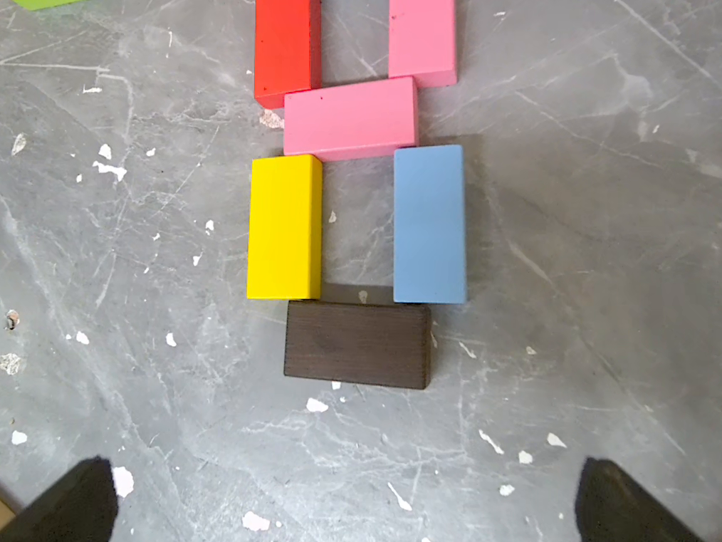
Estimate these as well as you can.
- In the gripper's own frame, where vertically is the pink crossbar at column 350, row 116 compared with the gripper's line of pointing (millimetres)? Number only. Use signs: + is down.
= -28
- how far is the dark brown block at column 358, row 345 away from the gripper tips
Report lengths in millimetres. Number only.
= 99
- Operator question: how far should I jog the arm left/right and up/down to center on the red block at column 288, row 34 (millimetres)? Number only. Positive means left and down.
= (24, -56)
- tool tip to the yellow block at column 285, row 226, distance please
Report lengths in millimetres. Number only.
= 127
- How far off is the pink block at column 424, row 12 from the hand's fingertips (millimetres)? Number only.
= 180
- Where does the light blue block at column 429, row 223 sit laterally compared with the fingertips (millimetres)? Number only. Count left as positive.
= -37
